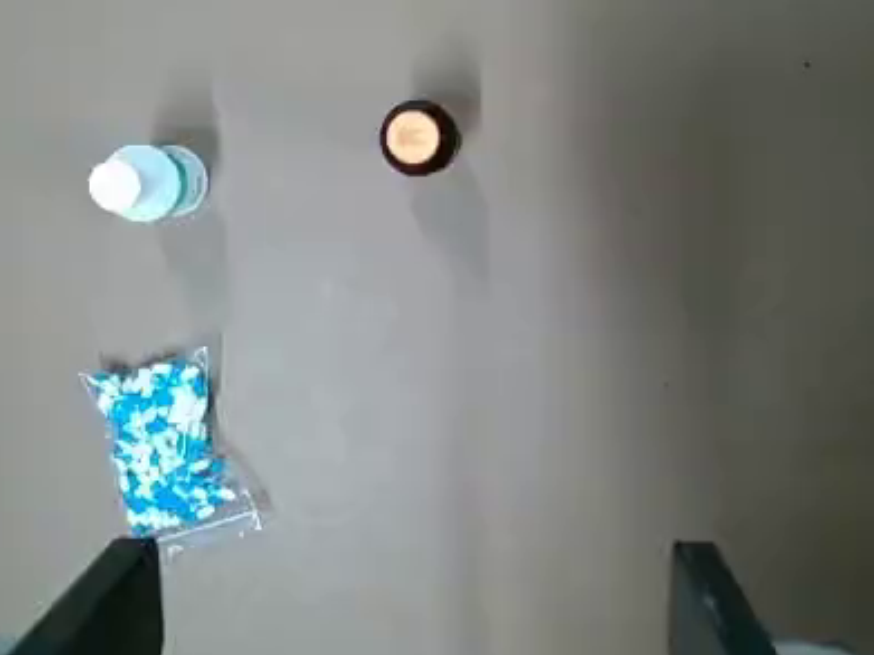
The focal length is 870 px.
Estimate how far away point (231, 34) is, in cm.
56.6
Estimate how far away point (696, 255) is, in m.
0.578
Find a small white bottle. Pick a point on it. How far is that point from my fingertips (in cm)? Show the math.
Where the fingertips would meet: pixel (420, 555), depth ≈ 15.6 cm
Small white bottle: pixel (146, 184), depth ≈ 49.8 cm
Forward = object depth - fingertip depth = 49.8 - 15.6 = 34.2 cm
Right of the fingertips ≈ -17.6 cm
Down from the fingertips ≈ -10.2 cm
Distance = √(forward² + right² + down²) = √(34.2² + (-17.6)² + (-10.2)²) = 39.8 cm
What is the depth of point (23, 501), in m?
0.611
